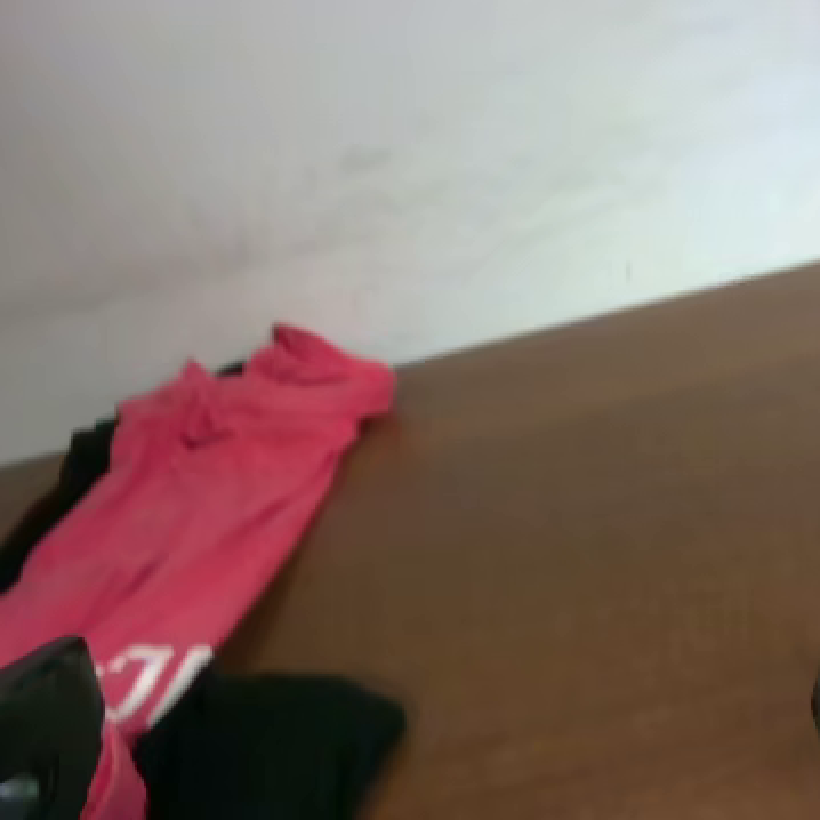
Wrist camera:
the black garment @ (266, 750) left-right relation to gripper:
left
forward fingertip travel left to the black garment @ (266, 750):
134mm
